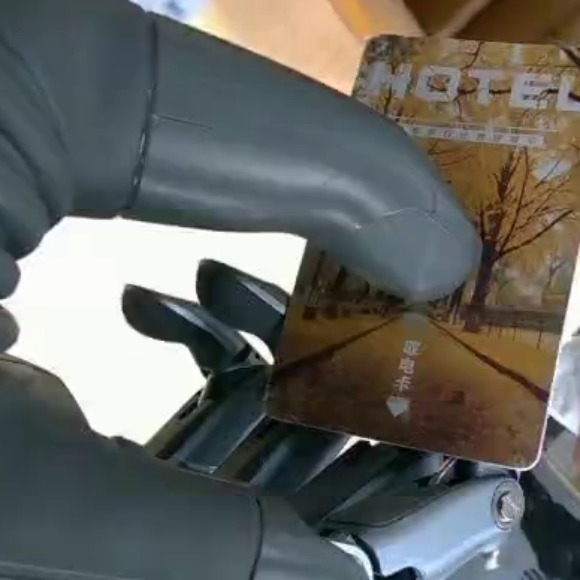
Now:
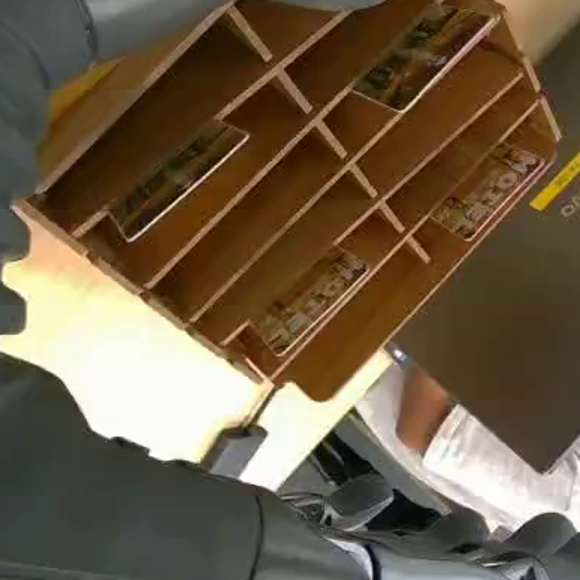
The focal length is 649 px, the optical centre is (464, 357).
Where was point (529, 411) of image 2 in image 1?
out of view
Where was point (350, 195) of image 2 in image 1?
out of view
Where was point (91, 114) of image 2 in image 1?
out of view
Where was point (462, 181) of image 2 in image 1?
out of view
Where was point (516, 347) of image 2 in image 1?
out of view
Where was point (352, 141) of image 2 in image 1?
out of view
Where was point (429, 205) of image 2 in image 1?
out of view
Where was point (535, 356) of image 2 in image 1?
out of view
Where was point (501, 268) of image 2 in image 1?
out of view
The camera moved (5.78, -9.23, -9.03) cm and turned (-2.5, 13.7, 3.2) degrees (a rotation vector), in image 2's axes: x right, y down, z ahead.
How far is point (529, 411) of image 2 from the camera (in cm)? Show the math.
Same point in image 1: out of view, so can't triangulate
Estimated depth ≈ 40.1 cm
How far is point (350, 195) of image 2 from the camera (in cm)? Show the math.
Same point in image 1: out of view, so can't triangulate
Estimated depth ≈ 30.9 cm
